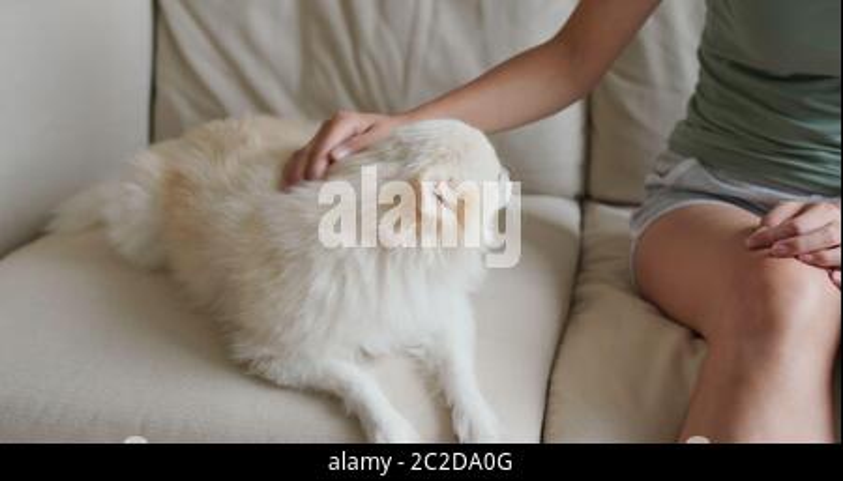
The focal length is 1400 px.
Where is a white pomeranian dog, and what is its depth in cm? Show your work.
Position in the image: (311, 279)
Edge pixels: (98, 186), (473, 320)
Span in the image = √((473 - 98)² + (320 - 186)²) = 398 px
Actual span ≈ 43.0 cm
Depth = focal length · actual span / span in the image = 1400 · 43.0 / 398 = 151.3 cm
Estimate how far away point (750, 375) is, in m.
1.387
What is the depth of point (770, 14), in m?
1.532
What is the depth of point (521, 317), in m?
1.646
